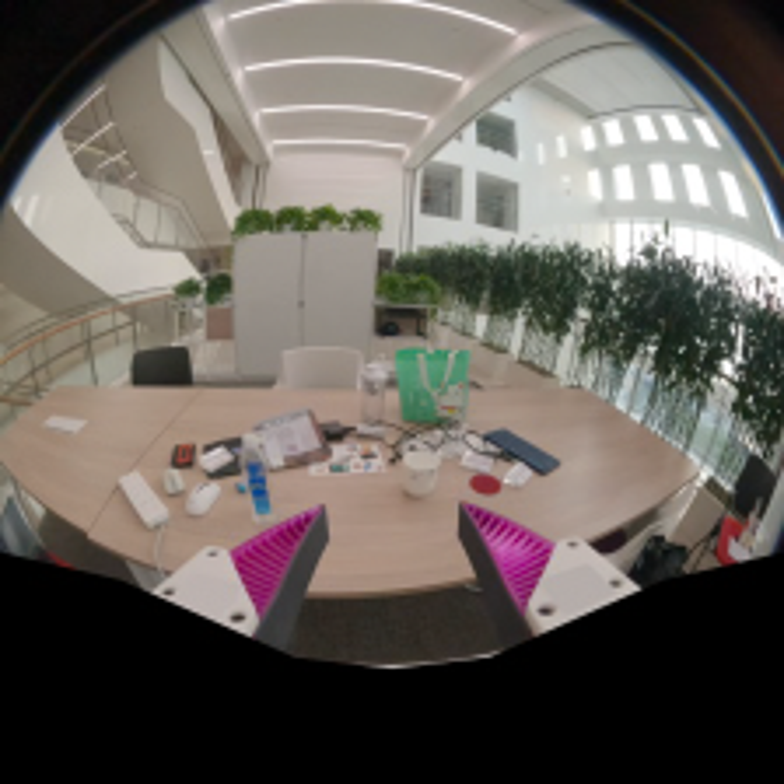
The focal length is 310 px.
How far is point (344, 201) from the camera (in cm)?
708.4
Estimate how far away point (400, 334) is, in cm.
378.0
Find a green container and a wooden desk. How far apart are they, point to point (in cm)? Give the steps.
Green container: at (425, 383), depth ≈ 106.3 cm
Wooden desk: at (351, 526), depth ≈ 60.4 cm
Gap in the image plane ≈ 37.3 cm
Depth gap = 106.3 - 60.4 = 45.9 cm
Distance = √(gap in the image plane² + depth gap²) = √(37.3² + 45.9²) = 59.1 cm
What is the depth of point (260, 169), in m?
6.107
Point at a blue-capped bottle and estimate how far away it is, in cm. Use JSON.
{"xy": [253, 484], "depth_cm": 54.7}
